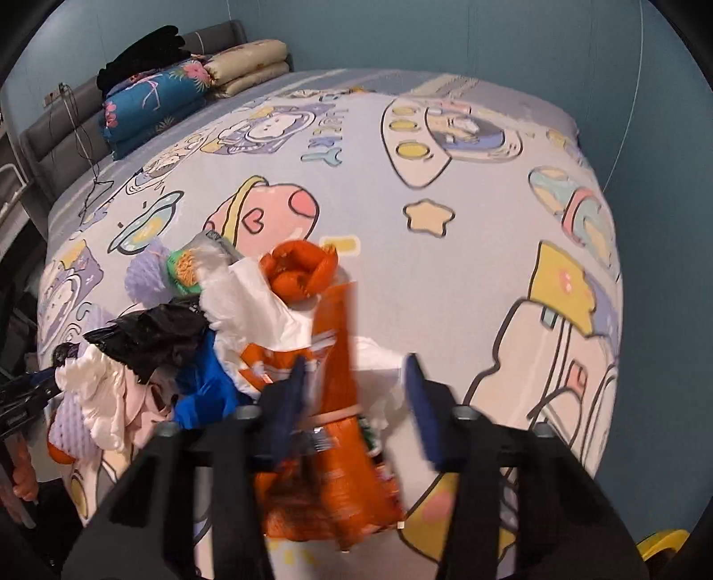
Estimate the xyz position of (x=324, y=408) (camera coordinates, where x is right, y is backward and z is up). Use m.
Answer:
(-0.013, -0.100, -0.047)

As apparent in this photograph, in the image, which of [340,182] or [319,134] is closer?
[340,182]

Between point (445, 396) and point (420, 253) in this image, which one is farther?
point (420, 253)

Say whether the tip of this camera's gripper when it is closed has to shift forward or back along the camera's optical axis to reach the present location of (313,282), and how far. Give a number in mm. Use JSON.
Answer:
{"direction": "forward", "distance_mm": 75}

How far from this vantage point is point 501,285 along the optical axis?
0.184 m

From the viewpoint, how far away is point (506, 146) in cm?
31.9

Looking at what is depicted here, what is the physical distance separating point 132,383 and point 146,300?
0.224ft

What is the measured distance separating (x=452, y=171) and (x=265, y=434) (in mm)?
316

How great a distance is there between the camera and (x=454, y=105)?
1.783 ft

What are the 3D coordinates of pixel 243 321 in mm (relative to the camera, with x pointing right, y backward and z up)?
(-69, -157, -19)

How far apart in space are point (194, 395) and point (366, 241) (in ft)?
0.610

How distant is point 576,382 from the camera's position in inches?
5.23

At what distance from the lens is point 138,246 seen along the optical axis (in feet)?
1.000

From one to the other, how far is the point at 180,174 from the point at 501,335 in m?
0.573

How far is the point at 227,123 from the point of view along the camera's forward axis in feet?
1.863

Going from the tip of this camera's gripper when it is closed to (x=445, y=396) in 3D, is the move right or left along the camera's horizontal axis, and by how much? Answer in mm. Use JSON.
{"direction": "right", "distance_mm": 29}

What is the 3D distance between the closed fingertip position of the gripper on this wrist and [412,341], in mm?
58

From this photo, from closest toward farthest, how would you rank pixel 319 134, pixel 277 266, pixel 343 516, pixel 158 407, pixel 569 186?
pixel 343 516, pixel 158 407, pixel 277 266, pixel 569 186, pixel 319 134

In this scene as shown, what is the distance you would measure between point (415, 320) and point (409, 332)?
0.034 feet

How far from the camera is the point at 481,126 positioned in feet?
1.209

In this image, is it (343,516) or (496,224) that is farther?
(496,224)

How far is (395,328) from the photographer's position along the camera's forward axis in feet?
0.605

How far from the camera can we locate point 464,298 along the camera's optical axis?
7.30 inches

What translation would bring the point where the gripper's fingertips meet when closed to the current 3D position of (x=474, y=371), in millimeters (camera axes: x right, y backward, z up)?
(71, -22, -13)

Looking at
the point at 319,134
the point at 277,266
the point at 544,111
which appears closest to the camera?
the point at 277,266

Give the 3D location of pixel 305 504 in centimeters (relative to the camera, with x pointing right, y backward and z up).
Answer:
(-2.1, -8.3, -8.6)

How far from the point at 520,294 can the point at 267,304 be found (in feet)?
0.595
